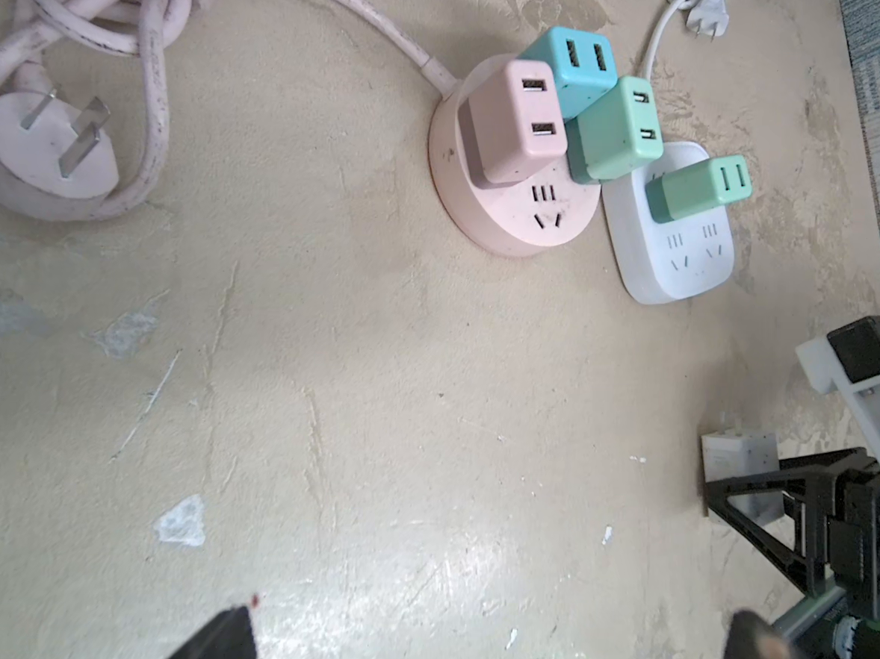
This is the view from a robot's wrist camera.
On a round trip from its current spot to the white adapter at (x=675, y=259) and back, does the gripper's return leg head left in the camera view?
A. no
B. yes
B. yes
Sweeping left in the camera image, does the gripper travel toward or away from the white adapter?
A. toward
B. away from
B. away from
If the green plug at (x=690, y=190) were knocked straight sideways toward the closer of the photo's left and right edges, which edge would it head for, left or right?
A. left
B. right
B. right
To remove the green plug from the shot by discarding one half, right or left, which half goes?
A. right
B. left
A. right
